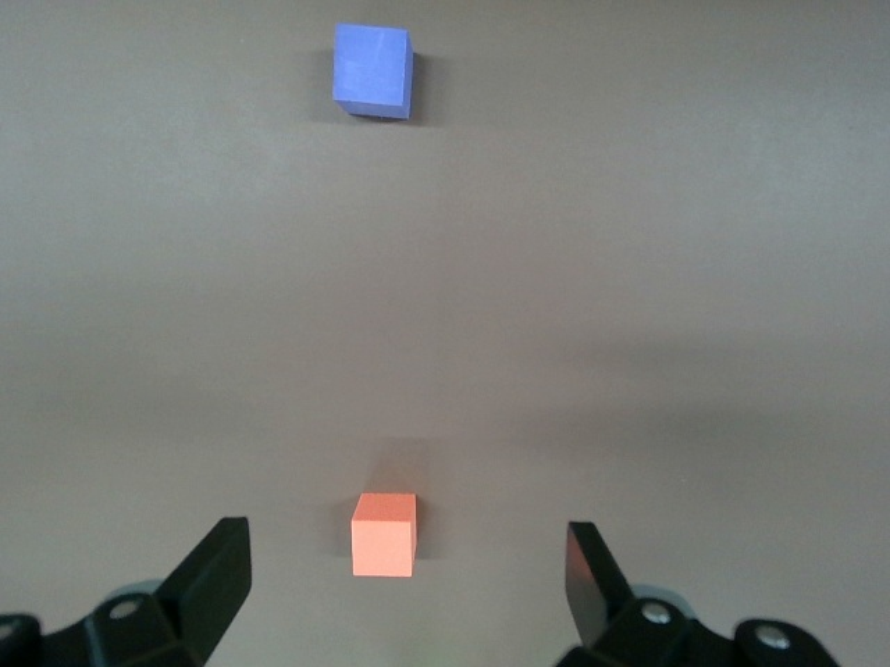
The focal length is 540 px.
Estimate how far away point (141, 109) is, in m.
0.512
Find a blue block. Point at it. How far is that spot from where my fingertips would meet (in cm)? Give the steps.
Where the fingertips would meet: at (413, 531), depth ≈ 16.4 cm
Blue block: at (371, 54), depth ≈ 44.4 cm
Ahead = object depth − fingertip depth = 44.4 − 16.4 = 28.0 cm
Right of the fingertips ≈ -5.3 cm
Down from the fingertips ≈ -29.3 cm
Total distance = √(ahead² + right² + down²) = √(28.0² + (-5.3)² + (-29.3)²) = 40.9 cm
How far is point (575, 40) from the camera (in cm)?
49.5
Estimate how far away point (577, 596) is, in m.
0.132
